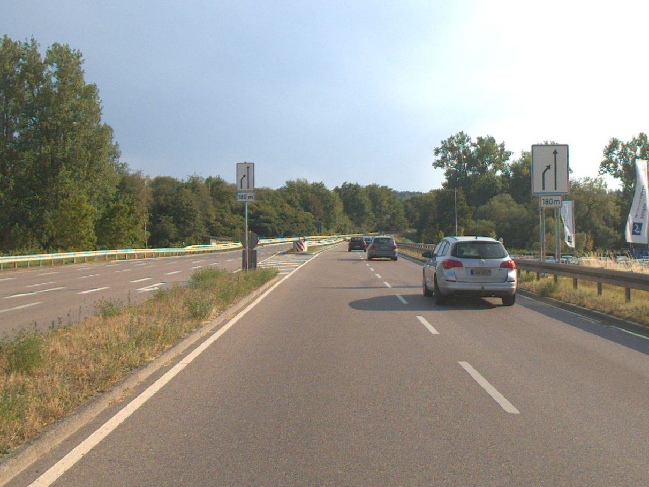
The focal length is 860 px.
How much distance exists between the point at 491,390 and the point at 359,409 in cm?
150

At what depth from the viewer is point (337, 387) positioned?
8803 millimetres

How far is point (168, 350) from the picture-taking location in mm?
10754

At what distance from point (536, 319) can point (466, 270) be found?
2.36 metres

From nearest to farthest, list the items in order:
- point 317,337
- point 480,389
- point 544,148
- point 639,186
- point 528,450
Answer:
1. point 528,450
2. point 480,389
3. point 317,337
4. point 544,148
5. point 639,186

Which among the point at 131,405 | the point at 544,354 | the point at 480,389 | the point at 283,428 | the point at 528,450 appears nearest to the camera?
the point at 528,450

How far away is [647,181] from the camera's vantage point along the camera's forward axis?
139ft

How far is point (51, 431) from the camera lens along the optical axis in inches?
253

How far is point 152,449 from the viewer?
20.4ft

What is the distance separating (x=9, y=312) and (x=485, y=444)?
1483 cm

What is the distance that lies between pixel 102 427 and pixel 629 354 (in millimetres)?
7155

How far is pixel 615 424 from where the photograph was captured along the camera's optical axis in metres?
7.07

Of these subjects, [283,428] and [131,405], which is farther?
[131,405]

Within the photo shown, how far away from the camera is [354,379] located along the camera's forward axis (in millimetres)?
9243

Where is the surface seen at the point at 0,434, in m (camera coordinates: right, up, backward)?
(-2.22, -1.25, -6.10)

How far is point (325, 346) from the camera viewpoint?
1196 centimetres

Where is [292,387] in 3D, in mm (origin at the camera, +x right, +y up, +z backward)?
(-319, -1377, -8752)

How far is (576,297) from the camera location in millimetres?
19067

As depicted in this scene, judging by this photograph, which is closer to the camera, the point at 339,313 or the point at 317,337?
the point at 317,337

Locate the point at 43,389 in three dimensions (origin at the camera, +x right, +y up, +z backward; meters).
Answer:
(-2.35, -1.16, -7.40)

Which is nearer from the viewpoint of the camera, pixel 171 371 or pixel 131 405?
pixel 131 405

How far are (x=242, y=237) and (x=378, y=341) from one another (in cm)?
1783

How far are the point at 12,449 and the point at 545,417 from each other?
4.25 metres
